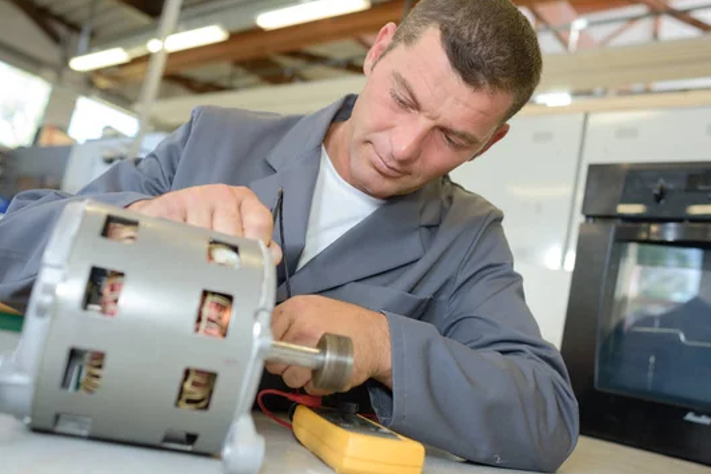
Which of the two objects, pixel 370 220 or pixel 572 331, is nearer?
pixel 370 220

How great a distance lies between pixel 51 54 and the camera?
776 cm

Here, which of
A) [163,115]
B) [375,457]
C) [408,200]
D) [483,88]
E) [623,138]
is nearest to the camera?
[375,457]

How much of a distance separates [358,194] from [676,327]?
2.80 feet

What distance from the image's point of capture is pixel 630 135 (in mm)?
2040

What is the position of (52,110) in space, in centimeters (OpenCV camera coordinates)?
(-311, -130, 675)

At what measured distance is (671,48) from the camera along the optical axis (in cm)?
251

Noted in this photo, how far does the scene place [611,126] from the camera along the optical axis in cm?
209

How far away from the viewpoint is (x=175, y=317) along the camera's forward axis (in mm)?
492

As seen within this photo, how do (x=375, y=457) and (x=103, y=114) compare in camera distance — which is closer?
(x=375, y=457)

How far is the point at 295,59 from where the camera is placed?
6.57 m

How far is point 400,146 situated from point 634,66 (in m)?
2.02

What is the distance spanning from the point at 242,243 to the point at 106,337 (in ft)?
0.45

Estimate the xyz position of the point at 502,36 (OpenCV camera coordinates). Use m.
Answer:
(0.22, -0.30, 0.98)

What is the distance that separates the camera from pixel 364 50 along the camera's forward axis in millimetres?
5978

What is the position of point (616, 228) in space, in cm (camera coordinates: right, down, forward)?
(63, -2, 158)

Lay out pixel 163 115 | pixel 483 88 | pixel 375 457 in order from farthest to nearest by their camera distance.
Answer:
1. pixel 163 115
2. pixel 483 88
3. pixel 375 457

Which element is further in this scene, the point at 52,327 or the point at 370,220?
the point at 370,220

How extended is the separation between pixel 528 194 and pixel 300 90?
1.79 m

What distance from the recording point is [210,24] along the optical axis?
4.09 meters

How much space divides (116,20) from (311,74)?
7.36ft

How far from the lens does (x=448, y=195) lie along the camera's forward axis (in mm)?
1257

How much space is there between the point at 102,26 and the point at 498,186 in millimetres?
6399
